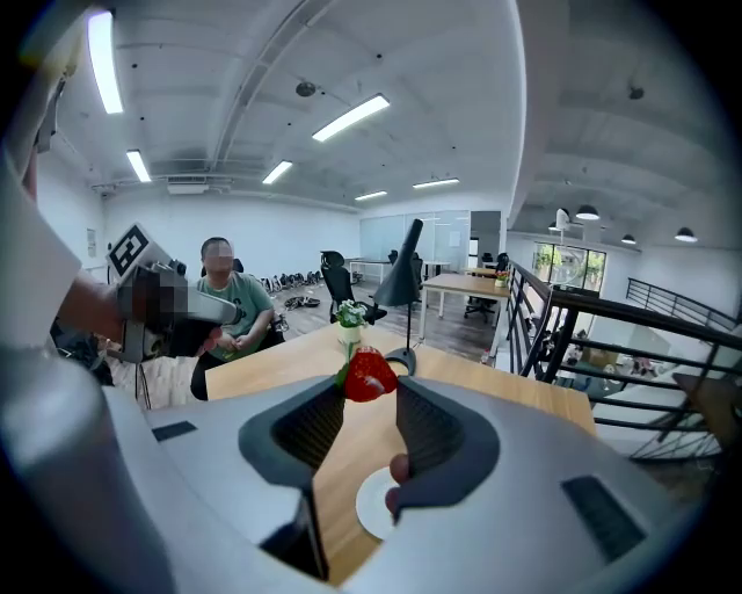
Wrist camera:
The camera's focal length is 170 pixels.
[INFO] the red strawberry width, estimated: 0.028 metres
